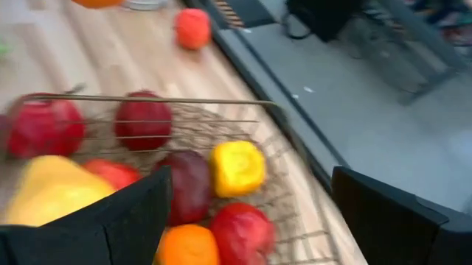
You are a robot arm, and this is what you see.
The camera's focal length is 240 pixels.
Relative to the orange fruit at x=187, y=246, the gripper is on the right.
In the image, the sideways direction toward the basket at x=203, y=128 for the gripper is left.
the orange fruit at x=187, y=246 is the destination; in depth from the camera, the basket at x=203, y=128 goes closer
Looking at the image, the basket at x=203, y=128 is positioned relative to the orange fruit at x=187, y=246 in this vertical direction: up.
